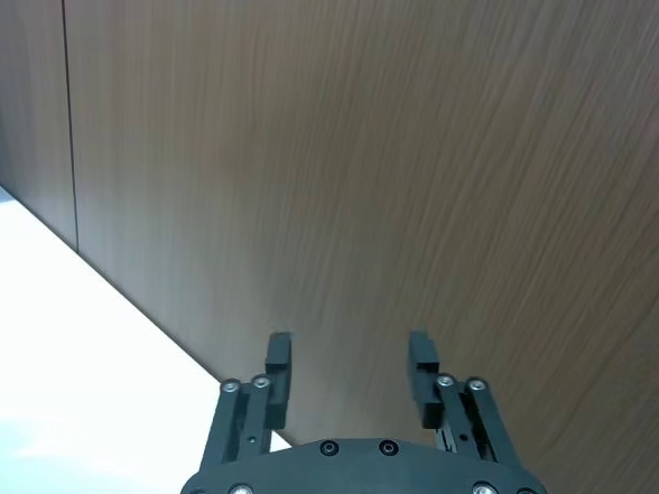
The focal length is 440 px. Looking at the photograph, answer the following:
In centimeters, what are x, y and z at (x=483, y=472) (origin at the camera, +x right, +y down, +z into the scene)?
(3.8, 5.6, 10.8)

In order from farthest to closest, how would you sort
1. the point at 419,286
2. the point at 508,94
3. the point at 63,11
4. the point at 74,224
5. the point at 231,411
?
the point at 74,224 > the point at 63,11 > the point at 419,286 > the point at 508,94 > the point at 231,411

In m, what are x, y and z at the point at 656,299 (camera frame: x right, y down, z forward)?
(0.169, 0.027, 0.229)

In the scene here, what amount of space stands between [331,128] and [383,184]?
59 mm

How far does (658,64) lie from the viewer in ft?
0.67

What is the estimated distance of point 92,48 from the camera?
1.621 ft

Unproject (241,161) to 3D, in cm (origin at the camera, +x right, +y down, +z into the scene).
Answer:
(-7.9, -7.6, 39.3)

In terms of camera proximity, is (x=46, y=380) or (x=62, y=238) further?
(x=62, y=238)

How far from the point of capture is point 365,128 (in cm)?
30.7

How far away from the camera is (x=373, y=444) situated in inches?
4.47

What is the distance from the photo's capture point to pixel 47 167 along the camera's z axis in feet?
2.15

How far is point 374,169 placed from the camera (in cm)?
31.1

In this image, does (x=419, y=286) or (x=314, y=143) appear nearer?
(x=419, y=286)

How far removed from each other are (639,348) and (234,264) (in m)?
0.33

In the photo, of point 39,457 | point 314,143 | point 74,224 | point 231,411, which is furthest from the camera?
point 74,224

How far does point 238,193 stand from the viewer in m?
0.41

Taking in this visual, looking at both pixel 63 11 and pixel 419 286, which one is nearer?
pixel 419 286

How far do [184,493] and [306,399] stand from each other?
33.3 centimetres

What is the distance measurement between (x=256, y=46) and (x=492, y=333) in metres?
0.28

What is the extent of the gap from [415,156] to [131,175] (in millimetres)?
367

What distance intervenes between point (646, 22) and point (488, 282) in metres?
0.15

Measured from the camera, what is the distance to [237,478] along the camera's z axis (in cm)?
10.6

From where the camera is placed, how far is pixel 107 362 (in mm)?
494
